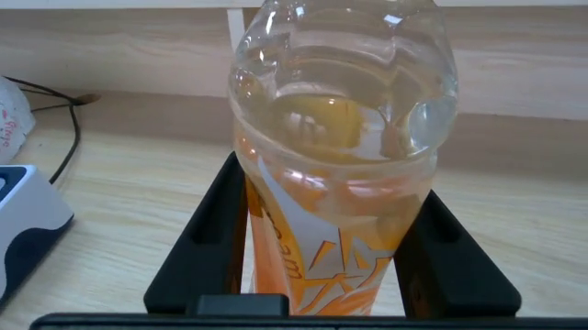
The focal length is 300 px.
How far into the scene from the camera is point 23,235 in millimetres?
252

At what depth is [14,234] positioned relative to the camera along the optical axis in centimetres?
24.5

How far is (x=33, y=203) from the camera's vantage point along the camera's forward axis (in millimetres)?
262
